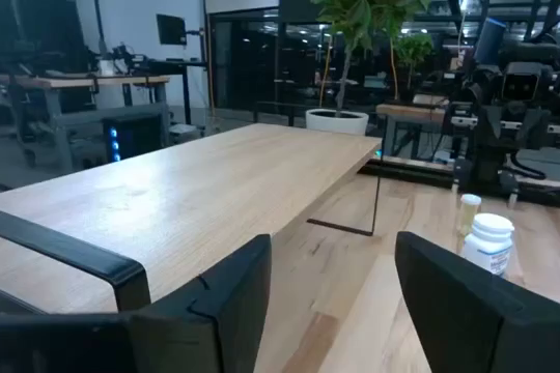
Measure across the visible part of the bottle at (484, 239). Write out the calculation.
True size ≈ 4.3 cm
Edge pixels: (471, 233), (509, 250)
Size in pixels = √((509 - 471)² + (250 - 233)²) = 42 px
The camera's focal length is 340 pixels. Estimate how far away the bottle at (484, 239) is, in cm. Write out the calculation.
Depth = focal length × true size / size in pixels = 340 × 4.3 / 42 = 34.8 cm
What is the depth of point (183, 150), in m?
0.355
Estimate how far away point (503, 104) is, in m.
0.514
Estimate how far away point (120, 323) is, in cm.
3.5
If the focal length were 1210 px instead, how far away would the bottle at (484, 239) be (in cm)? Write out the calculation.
Depth = focal length × true size / size in pixels = 1210 × 4.3 / 42 = 123.9 cm
